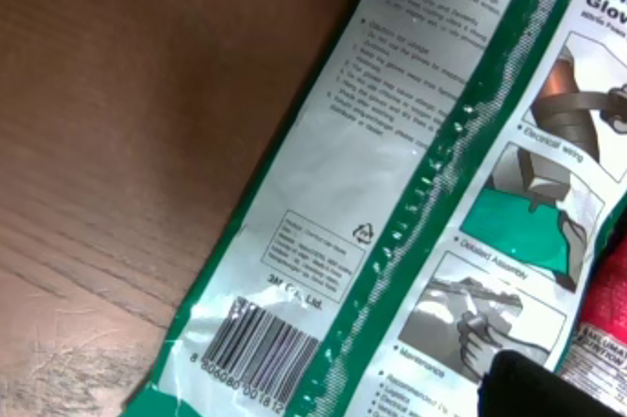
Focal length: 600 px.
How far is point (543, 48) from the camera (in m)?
0.220
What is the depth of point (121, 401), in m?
0.233
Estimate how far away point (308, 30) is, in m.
0.236
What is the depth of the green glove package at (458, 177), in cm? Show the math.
Real span ≈ 12.6 cm
Opposite edges: (304, 93), (597, 254)
Span in pixels = √((597 − 304)² + (254 − 93)²) = 334 px
Depth = focal length × real span / span in pixels = 600 × 12.6 / 334 = 22.6 cm
